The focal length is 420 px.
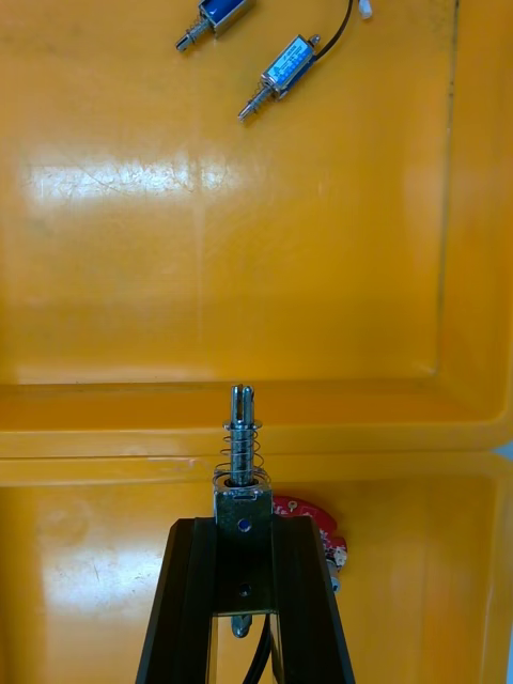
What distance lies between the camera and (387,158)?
25.0 centimetres

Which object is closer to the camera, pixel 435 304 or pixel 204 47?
pixel 204 47

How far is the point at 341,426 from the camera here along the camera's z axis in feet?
0.690

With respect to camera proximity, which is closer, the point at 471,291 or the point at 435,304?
the point at 471,291

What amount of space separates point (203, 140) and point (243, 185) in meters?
0.035

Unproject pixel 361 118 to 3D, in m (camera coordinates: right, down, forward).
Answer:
(0.068, -0.127, 0.247)

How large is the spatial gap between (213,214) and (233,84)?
2.94 inches

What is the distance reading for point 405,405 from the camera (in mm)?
232

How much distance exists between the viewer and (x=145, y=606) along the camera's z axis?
0.297 m

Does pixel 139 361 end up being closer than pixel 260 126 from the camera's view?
No

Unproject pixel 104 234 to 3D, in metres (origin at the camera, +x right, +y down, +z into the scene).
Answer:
(-0.087, -0.059, 0.256)

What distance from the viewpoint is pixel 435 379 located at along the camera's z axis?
0.267 m

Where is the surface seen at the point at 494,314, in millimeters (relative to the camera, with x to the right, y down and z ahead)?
(127, -9, 214)

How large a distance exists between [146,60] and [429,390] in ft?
0.841

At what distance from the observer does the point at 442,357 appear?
0.869 feet

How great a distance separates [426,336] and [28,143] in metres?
0.271

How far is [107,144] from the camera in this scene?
0.247 metres

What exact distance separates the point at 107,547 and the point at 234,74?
316 mm

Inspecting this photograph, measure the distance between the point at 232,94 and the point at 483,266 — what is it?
172mm

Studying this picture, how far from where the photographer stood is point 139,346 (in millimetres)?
267

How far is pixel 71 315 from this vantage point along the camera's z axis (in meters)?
0.264
